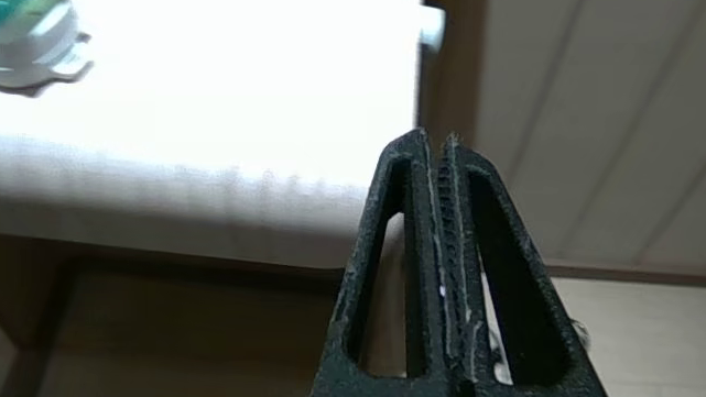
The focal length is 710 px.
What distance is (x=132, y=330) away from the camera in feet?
3.223

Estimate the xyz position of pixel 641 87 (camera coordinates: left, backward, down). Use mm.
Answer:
(-274, -664, -105)

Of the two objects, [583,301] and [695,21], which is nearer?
[695,21]

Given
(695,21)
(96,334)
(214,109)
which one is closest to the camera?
(214,109)

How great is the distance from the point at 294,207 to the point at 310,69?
0.071 m

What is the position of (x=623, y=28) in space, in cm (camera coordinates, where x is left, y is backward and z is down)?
(-23.3, -60.3, -14.7)

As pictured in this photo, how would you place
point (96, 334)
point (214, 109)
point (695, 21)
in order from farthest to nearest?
point (96, 334) > point (695, 21) > point (214, 109)

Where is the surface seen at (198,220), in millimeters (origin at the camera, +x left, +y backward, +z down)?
(59, -277, 8)

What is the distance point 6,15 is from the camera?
0.923 ft

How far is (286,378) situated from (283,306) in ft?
0.346

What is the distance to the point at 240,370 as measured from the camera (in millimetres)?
950

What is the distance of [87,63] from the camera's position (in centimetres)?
30.6

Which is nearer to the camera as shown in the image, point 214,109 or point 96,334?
point 214,109

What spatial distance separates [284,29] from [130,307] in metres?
0.764

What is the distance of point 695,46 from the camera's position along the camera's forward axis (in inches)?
24.29

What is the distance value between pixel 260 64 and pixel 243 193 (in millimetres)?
68

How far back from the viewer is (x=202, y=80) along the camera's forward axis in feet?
1.009

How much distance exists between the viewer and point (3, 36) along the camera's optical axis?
0.909ft

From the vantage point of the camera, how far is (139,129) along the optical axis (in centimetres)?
29.0

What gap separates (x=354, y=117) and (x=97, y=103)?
0.348ft

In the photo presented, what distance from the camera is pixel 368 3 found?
33.8 centimetres

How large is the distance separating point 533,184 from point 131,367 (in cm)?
57.1
